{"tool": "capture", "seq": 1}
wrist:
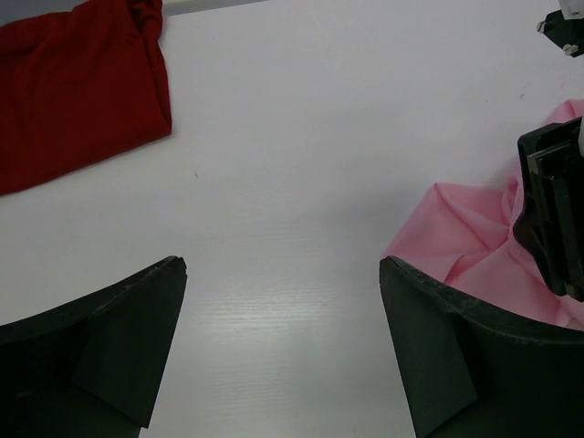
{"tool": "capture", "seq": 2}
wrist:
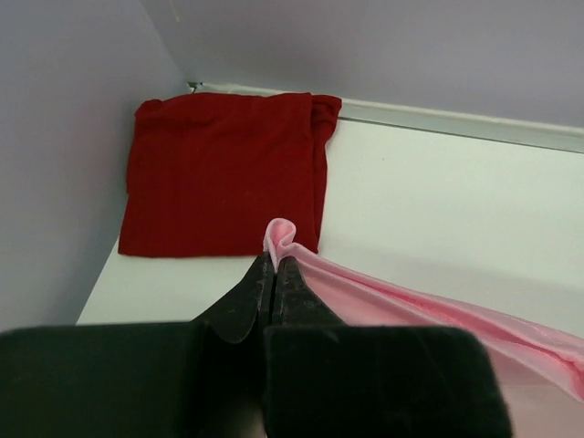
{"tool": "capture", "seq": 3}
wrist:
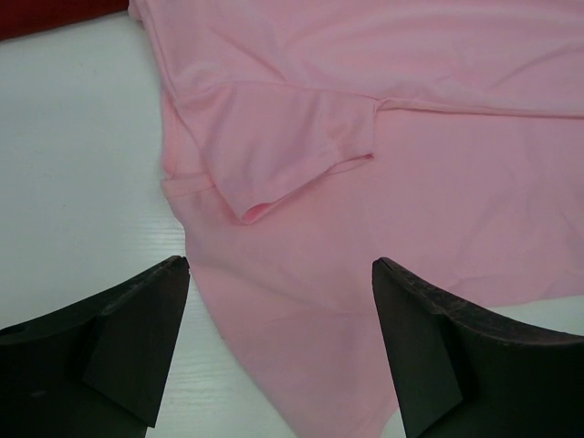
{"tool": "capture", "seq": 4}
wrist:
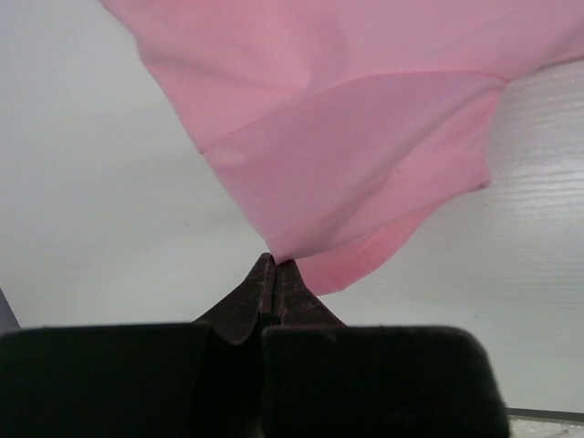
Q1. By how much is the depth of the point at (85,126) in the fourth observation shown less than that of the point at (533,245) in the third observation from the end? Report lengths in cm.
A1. 9.3 centimeters.

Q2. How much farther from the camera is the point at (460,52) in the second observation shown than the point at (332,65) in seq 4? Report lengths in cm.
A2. 18.2 centimeters.

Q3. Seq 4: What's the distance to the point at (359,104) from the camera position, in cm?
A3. 19.2 centimeters.

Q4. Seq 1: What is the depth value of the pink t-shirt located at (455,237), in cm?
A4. 33.5 centimeters.

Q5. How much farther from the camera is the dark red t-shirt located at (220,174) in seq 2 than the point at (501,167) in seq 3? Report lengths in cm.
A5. 10.8 centimeters.

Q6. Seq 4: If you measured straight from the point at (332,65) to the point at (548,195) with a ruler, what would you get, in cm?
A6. 13.7 centimeters.

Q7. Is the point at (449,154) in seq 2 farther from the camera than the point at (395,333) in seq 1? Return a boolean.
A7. True

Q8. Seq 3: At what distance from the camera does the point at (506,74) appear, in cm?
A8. 33.1 centimeters.

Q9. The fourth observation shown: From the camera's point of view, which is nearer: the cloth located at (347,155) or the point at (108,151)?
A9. The cloth located at (347,155).

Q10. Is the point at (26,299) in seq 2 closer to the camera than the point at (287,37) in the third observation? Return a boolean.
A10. False

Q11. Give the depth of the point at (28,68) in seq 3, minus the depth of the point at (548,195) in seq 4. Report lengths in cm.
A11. 11.7 centimeters.

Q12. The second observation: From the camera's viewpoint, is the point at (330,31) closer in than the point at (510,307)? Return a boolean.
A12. False

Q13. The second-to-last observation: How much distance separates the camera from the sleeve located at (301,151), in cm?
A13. 31.0 centimeters.

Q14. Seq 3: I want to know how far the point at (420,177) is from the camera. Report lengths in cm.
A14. 31.6 centimeters.

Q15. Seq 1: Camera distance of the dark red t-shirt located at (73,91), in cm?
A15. 42.6 centimeters.

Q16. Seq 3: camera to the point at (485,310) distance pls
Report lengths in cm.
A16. 8.6 centimeters.

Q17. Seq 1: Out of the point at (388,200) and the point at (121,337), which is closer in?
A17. The point at (121,337).

